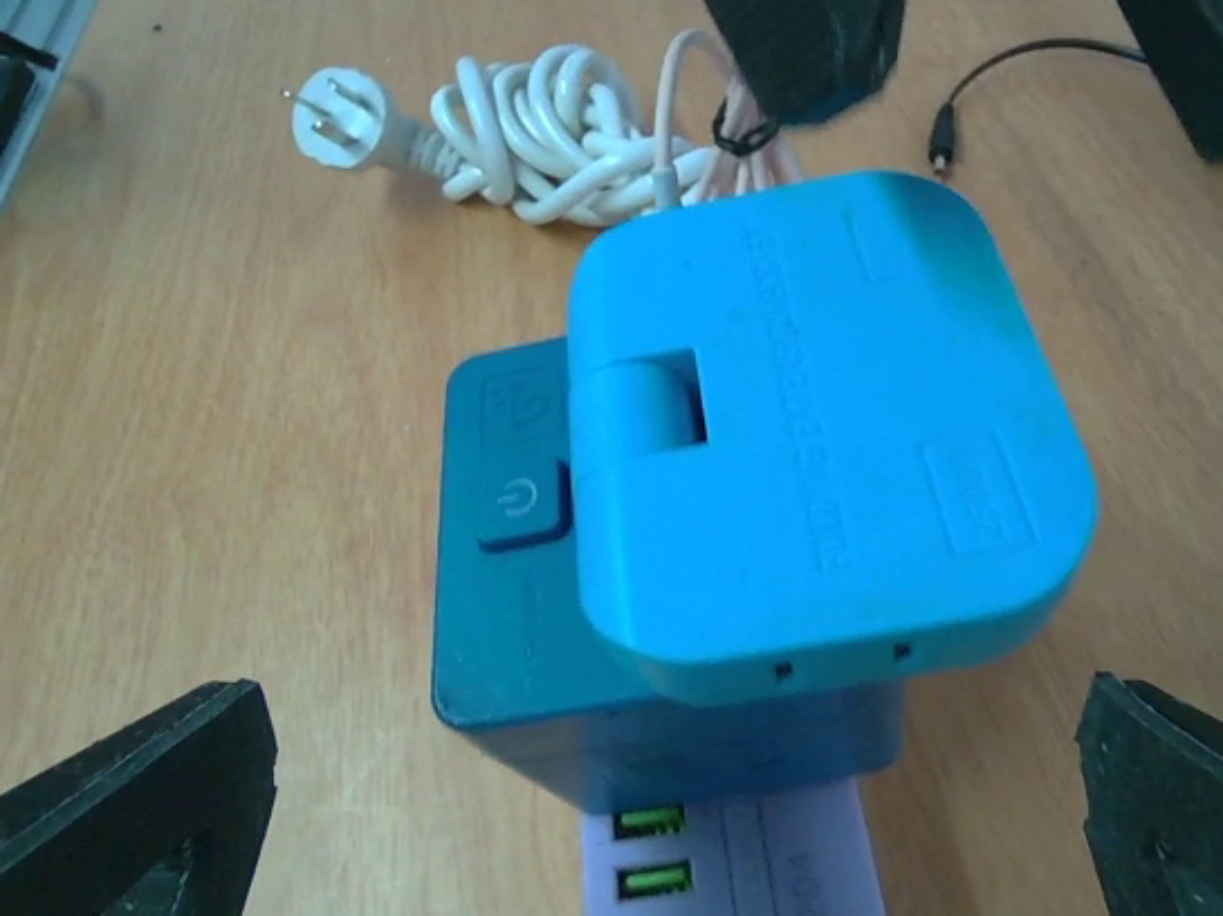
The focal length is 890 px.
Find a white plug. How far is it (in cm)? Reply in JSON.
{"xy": [346, 122], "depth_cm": 29.3}
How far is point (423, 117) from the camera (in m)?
0.355
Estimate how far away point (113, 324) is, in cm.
30.6
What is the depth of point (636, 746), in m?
0.119
